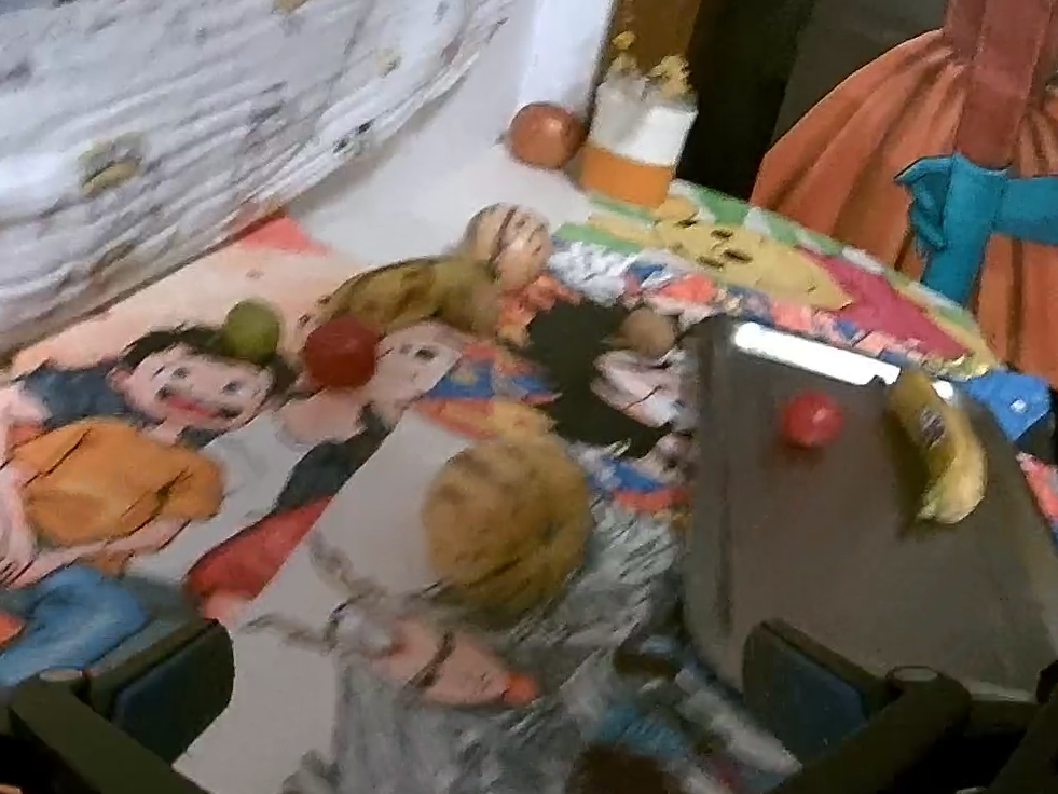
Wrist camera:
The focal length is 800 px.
In terms of width, is the small red fruit at (339, 354) smaller than 6 centimeters? (yes/no)
Answer: yes
Which horizontal direction must the small red fruit at (339, 354) itself travel to be centred in the picture?
Answer: right
